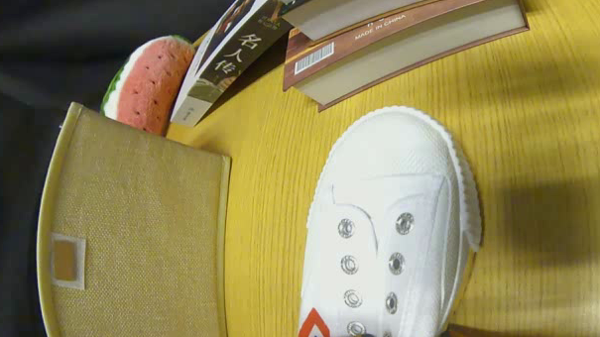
> How far is the spot at pixel [319, 38] from where the picture was taken in cm? Answer in a sentence.
From the lens, the spot at pixel [319, 38] is about 22.4 cm away.
> How far is the spot at pixel [471, 274] from where the picture was taken in cm? Answer in a sentence.
From the lens, the spot at pixel [471, 274] is about 13.7 cm away.
> How far is the spot at pixel [432, 222] from where the picture was taken in cm? Answer in a sentence.
From the lens, the spot at pixel [432, 222] is about 12.4 cm away.
> How far is the spot at pixel [539, 26] from where the picture was taken in cm? Answer in a sentence.
From the lens, the spot at pixel [539, 26] is about 15.4 cm away.
> How far is the spot at pixel [312, 46] from where the picture was taken in cm? Answer in a sentence.
From the lens, the spot at pixel [312, 46] is about 23.3 cm away.
> How far is the spot at pixel [278, 20] from where the picture was taken in cm? Answer in a sentence.
From the lens, the spot at pixel [278, 20] is about 26.0 cm away.
> The spot at pixel [597, 63] is how far from the camera in cm? Answer in a sentence.
The camera's distance to the spot at pixel [597, 63] comes out to 11.9 cm.
> How far is it from the spot at pixel [278, 20] over to the spot at pixel [432, 222] in cm? Answer in a sentence.
The actual distance between the spot at pixel [278, 20] and the spot at pixel [432, 222] is close to 23.5 cm.
